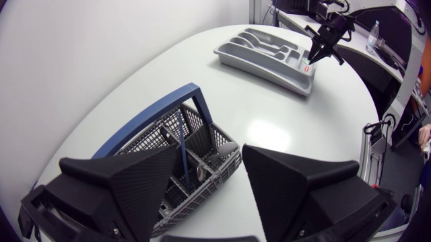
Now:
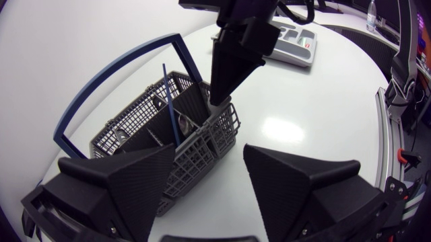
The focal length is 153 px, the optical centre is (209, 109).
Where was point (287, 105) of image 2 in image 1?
[282, 136]
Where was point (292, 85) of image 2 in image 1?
[289, 115]
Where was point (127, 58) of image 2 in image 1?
[149, 119]
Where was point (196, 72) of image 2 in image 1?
[209, 117]
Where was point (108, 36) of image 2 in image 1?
[106, 38]
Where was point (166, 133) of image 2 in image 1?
[175, 166]
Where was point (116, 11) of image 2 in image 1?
[116, 11]
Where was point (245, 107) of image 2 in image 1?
[244, 135]
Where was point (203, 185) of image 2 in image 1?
[205, 206]
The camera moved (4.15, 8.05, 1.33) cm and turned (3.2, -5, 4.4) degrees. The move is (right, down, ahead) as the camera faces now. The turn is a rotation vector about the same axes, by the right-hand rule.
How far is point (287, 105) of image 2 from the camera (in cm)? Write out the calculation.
Same point in image 1: (282, 136)
Lens distortion: too large to triangulate
Depth by eye ≈ 31.3 cm
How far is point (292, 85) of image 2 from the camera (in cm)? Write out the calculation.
Same point in image 1: (289, 115)
Lens distortion: too large to triangulate
Depth by eye ≈ 34.7 cm
